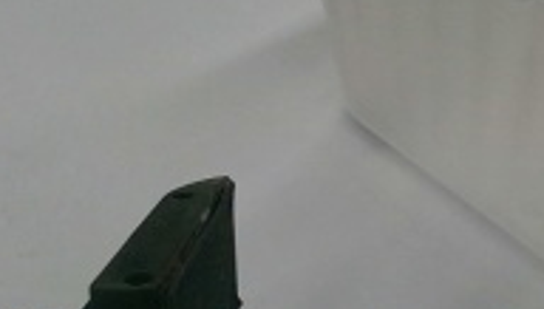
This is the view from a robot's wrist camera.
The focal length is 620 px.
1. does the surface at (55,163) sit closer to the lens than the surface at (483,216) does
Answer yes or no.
no
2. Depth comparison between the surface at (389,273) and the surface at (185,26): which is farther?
surface at (185,26)
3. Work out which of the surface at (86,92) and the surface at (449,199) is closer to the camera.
surface at (449,199)
